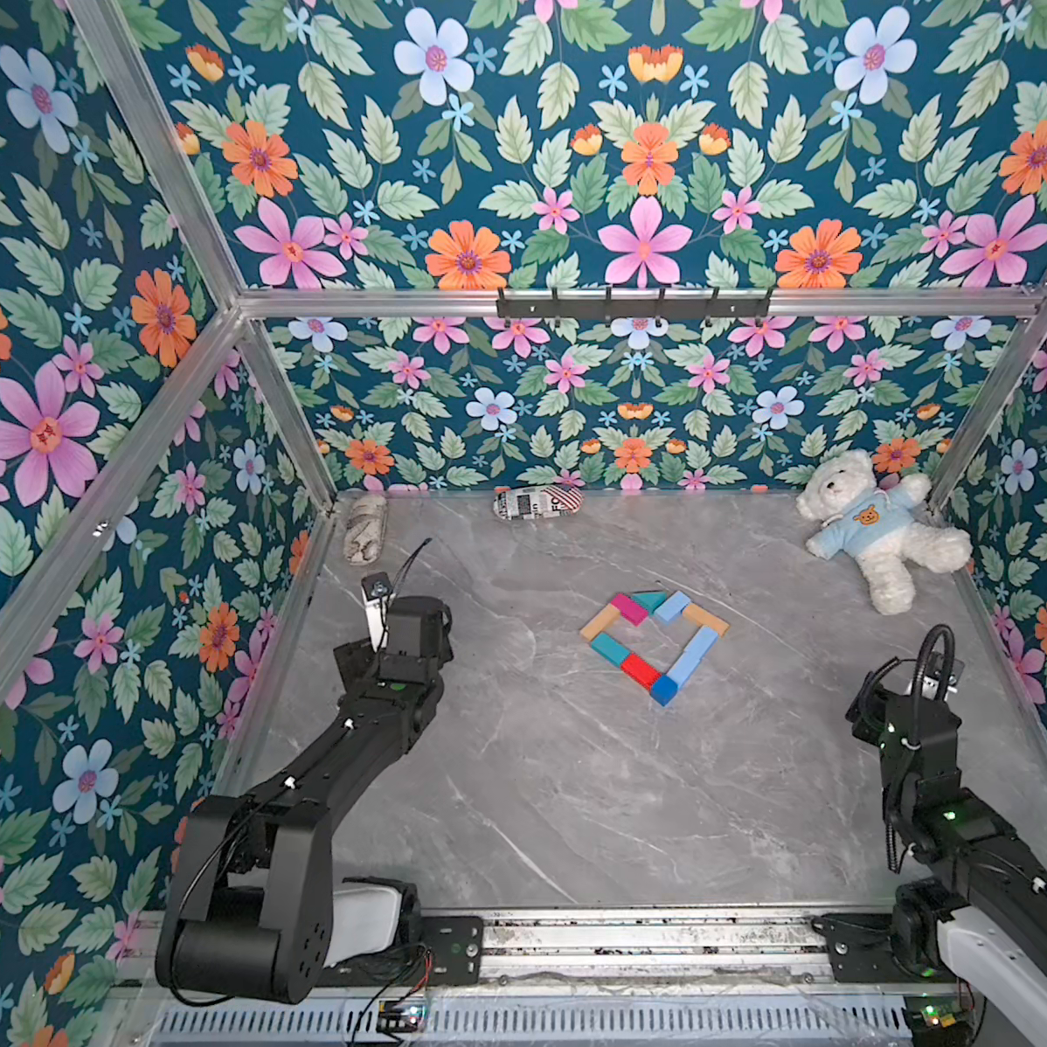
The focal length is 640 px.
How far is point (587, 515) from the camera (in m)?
1.198
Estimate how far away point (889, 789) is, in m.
0.680
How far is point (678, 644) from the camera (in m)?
1.016
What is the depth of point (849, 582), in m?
1.096
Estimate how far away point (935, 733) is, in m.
0.627
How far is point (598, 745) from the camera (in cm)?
91.7
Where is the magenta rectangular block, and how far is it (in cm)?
(630, 610), 105.0 cm
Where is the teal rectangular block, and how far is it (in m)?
(606, 644), 1.017 m
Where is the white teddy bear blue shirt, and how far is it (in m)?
(866, 517), 1.077 m
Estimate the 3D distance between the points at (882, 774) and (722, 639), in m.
0.356
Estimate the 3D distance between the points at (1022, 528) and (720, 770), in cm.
63.1
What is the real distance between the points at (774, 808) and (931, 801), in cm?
25.4
